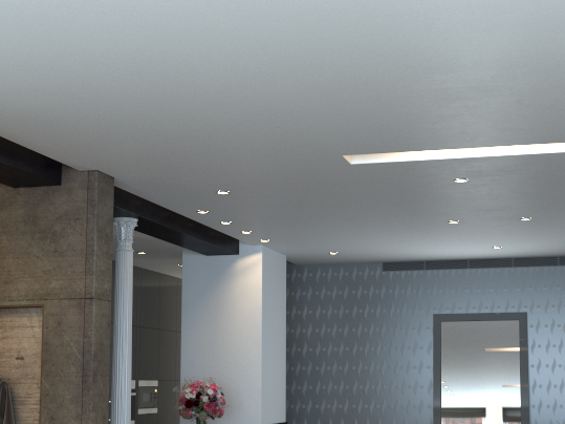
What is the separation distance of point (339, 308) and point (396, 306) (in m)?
0.78

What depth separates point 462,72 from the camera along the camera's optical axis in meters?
4.85

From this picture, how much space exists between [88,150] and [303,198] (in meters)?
2.18

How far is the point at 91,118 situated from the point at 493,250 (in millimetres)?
6504

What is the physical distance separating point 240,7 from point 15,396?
4.23 meters

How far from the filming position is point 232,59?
15.6 feet

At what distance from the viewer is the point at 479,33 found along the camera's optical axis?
4308mm

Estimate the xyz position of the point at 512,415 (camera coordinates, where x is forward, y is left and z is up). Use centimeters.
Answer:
(1123, -285, -252)

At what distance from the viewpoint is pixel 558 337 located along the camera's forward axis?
11351 millimetres

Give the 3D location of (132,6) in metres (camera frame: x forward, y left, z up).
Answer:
(4.14, 0.63, 0.87)

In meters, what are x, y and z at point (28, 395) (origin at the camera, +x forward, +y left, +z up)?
(7.14, 1.91, -1.39)

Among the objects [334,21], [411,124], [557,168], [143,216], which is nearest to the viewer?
[334,21]

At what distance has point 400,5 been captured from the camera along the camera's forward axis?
4034mm

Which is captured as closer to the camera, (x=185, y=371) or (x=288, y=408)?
(x=185, y=371)

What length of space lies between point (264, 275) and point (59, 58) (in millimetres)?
6280

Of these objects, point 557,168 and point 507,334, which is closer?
point 557,168

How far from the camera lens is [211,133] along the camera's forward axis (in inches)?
241

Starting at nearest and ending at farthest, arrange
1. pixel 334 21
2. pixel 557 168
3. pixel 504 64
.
pixel 334 21, pixel 504 64, pixel 557 168

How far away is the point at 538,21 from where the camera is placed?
4156 mm

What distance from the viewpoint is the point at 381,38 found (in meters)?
4.41

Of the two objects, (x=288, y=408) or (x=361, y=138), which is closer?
(x=361, y=138)

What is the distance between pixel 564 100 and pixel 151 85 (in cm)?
231

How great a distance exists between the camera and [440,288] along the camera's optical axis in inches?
469
